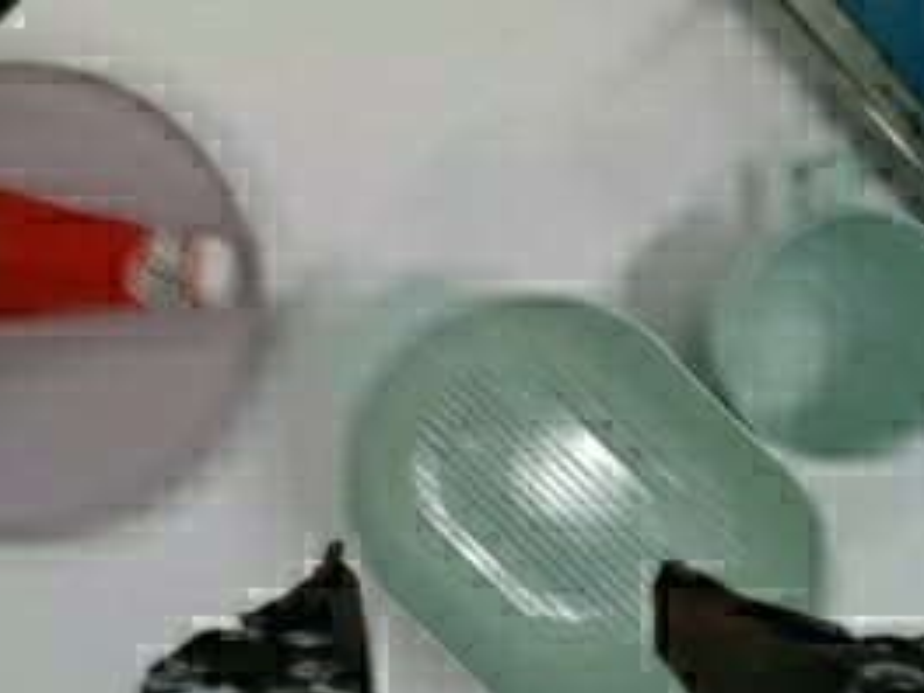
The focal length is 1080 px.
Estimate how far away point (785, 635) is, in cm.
14.2
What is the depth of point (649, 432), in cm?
53.3
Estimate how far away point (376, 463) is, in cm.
53.3
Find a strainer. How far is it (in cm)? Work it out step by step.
Pixel: (582, 526)
Edge pixels: (447, 649), (705, 392)
Size in the image = sqrt((705 - 447)**2 + (649 - 392)**2) = 364 px
Actual size ~ 17.8 cm
Distance = focal length * actual size / size in the image = 1080 * 17.8 / 364 = 52.8 cm
